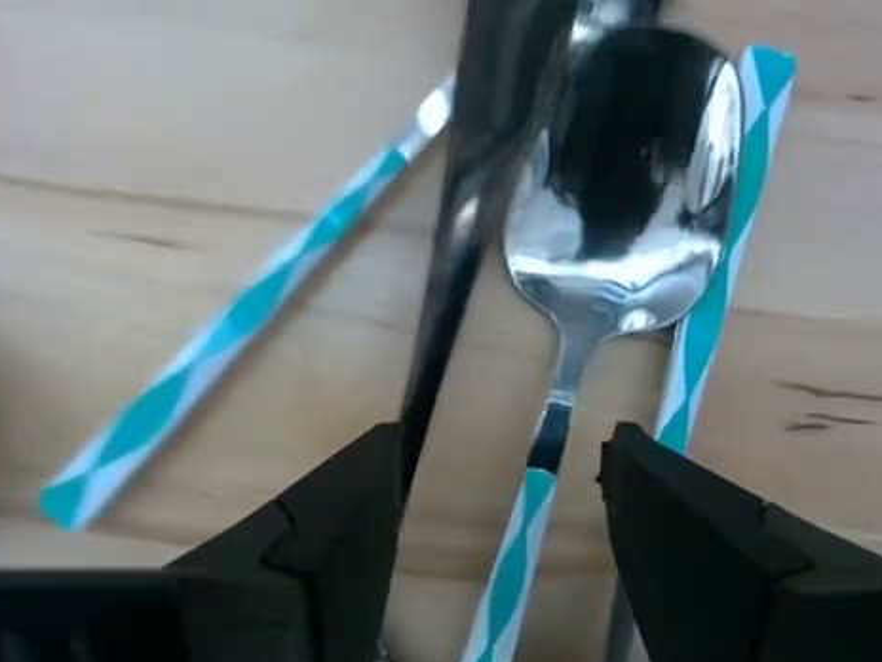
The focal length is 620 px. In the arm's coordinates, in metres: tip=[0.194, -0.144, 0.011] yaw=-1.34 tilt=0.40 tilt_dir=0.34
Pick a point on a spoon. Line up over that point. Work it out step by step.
Spoon: at (628, 177)
Spot straight below the gripper: (492, 440)
Error right in the image ≈ 0.026 m
Error up in the image ≈ 0.051 m
Image right, in the arm's axes = (cos(yaw), sin(yaw)) = (cos(-1.34), sin(-1.34)) = (0.229, -0.973)
Image up, in the arm's axes = (-sin(yaw), cos(yaw)) = (0.973, 0.229)
Move = error right · image right + error up · image up = 0.026 · (0.229, -0.973) + 0.051 · (0.973, 0.229) = (0.056, -0.014) m
New position = tip + move = (0.194, -0.144) + (0.056, -0.014) = (0.250, -0.158) m
Length of the move = √(0.056² + (-0.014)²) = 0.058 m
Already lined up (within 0.02 m)? 0.058 ≥ 0.02, so no
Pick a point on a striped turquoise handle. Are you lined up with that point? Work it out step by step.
Striped turquoise handle: at (487, 655)
Spot straight below the gripper: (492, 440)
Error right in the image ≈ -0.001 m
Error up in the image ≈ -0.043 m
Image right, in the arm's axes = (cos(yaw), sin(yaw)) = (cos(-1.34), sin(-1.34)) = (0.229, -0.973)
Image up, in the arm's axes = (-sin(yaw), cos(yaw)) = (0.973, 0.229)
Move = error right · image right + error up · image up = -0.001 · (0.229, -0.973) + (-0.043) · (0.973, 0.229) = (-0.042, -0.009) m
New position = tip + move = (0.194, -0.144) + (-0.042, -0.009) = (0.152, -0.153) m
Length of the move = √((-0.042)² + (-0.009)²) = 0.043 m
Lined up (within 0.02 m)? 0.043 ≥ 0.02, so no
